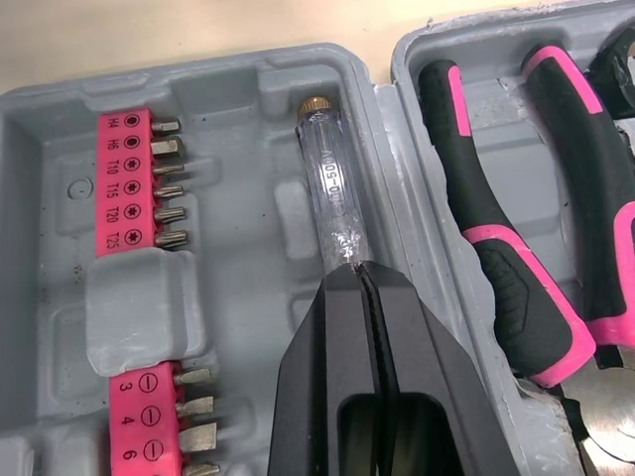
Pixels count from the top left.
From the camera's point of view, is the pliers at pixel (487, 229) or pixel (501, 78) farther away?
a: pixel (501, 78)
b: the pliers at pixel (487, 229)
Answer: a: pixel (501, 78)
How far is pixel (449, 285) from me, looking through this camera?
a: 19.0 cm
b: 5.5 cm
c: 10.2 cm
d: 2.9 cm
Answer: c: 10.2 cm
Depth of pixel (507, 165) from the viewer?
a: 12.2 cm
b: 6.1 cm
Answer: a: 12.2 cm
